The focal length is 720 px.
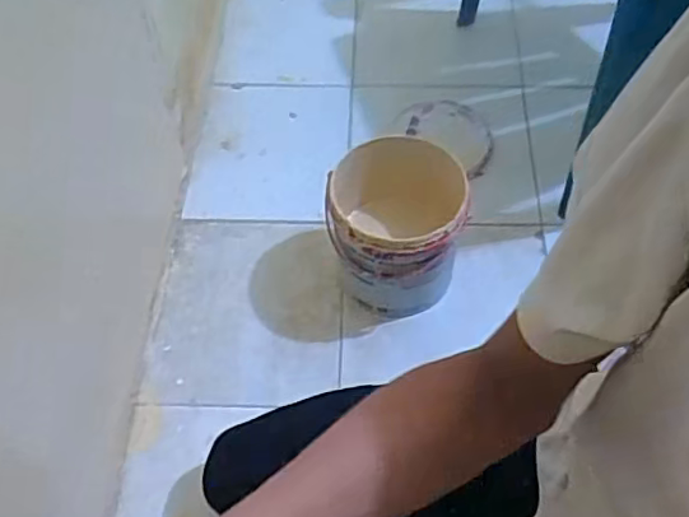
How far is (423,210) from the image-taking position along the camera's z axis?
1.053 metres

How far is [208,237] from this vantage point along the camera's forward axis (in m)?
1.074

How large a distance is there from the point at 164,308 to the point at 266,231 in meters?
0.190

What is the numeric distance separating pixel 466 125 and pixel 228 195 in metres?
0.403

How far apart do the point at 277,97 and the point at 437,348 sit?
521mm

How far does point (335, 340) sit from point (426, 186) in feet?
0.831

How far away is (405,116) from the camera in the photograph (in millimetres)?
1208

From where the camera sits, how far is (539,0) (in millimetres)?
1313

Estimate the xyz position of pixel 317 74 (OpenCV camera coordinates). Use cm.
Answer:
(-4.7, -32.0, 125.0)

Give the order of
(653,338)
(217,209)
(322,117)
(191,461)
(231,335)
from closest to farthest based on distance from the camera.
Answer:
(653,338)
(191,461)
(231,335)
(217,209)
(322,117)

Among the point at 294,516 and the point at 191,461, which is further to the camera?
the point at 191,461

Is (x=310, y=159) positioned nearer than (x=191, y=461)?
No

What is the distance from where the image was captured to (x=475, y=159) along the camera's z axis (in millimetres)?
1139

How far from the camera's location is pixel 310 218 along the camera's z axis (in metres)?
1.094

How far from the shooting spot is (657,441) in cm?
34.2

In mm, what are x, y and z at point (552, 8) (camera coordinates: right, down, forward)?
(379, -457, 1314)

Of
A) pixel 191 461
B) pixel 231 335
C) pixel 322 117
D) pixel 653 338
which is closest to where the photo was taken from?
pixel 653 338

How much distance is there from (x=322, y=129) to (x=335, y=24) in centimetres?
22.0

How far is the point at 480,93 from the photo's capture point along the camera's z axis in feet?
3.987

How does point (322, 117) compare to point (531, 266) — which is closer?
point (531, 266)

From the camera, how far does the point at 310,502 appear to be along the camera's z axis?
0.350 metres

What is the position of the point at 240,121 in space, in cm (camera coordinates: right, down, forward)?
(-17.3, -22.7, 119.4)

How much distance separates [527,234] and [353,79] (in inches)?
16.24
